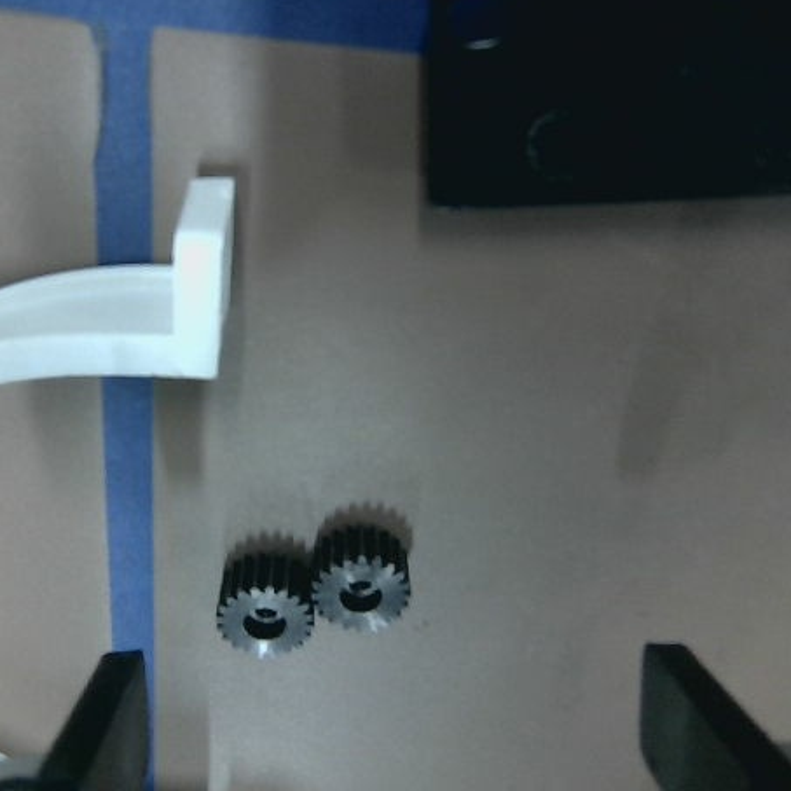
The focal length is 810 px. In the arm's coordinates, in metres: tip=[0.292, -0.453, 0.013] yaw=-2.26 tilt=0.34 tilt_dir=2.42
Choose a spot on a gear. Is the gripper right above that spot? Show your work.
Gear: at (362, 577)
Where the gripper would land: (383, 606)
Gap right in the picture: about -0.005 m
Gap up in the picture: about 0.008 m
Picture right, in the arm's axes = (cos(yaw), sin(yaw)) = (cos(-2.26), sin(-2.26)) = (-0.636, -0.772)
Picture up, in the arm's axes = (-sin(yaw), cos(yaw)) = (0.772, -0.636)
Move = gap right * picture right + gap up * picture up = -0.005 * (-0.636, -0.772) + 0.008 * (0.772, -0.636) = (0.009, -0.001) m
New position = tip + move = (0.292, -0.453) + (0.009, -0.001) = (0.301, -0.454) m
Distance to move = sqrt(0.009^2 + (-0.001)^2) = 0.009 m
Lined up (within 0.02 m)? 0.009 < 0.02, so yes
